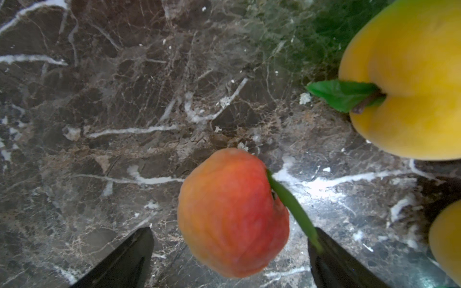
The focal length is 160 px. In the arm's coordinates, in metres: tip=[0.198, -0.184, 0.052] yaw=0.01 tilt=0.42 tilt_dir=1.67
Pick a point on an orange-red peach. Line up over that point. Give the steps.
Orange-red peach: at (232, 212)
Where the gripper would land: (229, 234)
Error right in the picture ≈ 0.002 m
Error up in the picture ≈ 0.022 m
Picture right, in the arm's axes = (cos(yaw), sin(yaw)) = (cos(0.01), sin(0.01)) = (1.000, 0.010)
Picture up, in the arm's axes = (-sin(yaw), cos(yaw)) = (-0.010, 1.000)
Move = error right × picture right + error up × picture up = 0.002 × (1.000, 0.010) + 0.022 × (-0.010, 1.000) = (0.002, 0.022) m
Goal = tip + move = (0.198, -0.184) + (0.002, 0.022) = (0.200, -0.162) m
Distance to move = √(0.002² + 0.022²) = 0.022 m
Lined up before the move (within 0.02 m)? 0.022 ≥ 0.02, so no
